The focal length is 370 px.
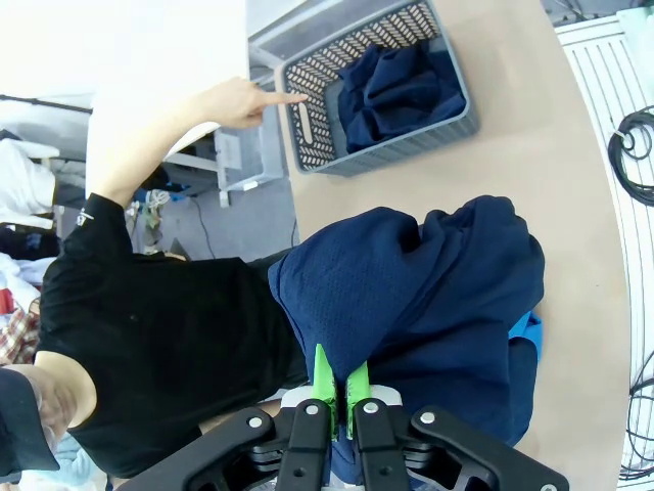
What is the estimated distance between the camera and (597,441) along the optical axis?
0.44m

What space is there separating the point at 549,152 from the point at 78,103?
2.03m

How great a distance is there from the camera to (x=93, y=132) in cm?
149.5

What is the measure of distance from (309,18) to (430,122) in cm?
175.9

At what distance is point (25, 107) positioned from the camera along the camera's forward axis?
6.529 feet

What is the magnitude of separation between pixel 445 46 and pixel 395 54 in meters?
0.14

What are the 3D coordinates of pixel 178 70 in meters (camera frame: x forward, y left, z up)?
(1.051, 0.490, 0.578)

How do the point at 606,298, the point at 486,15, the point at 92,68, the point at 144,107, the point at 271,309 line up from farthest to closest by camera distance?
the point at 92,68 > the point at 144,107 > the point at 271,309 > the point at 486,15 > the point at 606,298

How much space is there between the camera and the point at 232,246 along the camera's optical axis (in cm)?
223.4

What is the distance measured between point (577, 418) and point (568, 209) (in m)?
0.35

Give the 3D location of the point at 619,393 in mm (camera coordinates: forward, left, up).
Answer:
(429, -471, -236)

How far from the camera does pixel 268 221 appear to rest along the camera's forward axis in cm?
206.0

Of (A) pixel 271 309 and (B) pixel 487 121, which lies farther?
(A) pixel 271 309

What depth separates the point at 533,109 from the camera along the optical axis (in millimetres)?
505

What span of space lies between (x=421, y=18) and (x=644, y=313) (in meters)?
0.68

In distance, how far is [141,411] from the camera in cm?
51.3

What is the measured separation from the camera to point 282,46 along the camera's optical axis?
6.419 feet

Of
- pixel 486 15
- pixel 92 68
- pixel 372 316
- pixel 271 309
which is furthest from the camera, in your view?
pixel 92 68

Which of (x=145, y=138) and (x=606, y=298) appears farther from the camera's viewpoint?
(x=145, y=138)

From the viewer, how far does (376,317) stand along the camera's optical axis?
4.97 inches

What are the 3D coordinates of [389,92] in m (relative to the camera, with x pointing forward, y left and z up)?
(0.503, -0.090, 0.224)

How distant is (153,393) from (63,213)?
12.099 feet

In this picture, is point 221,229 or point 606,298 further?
point 221,229
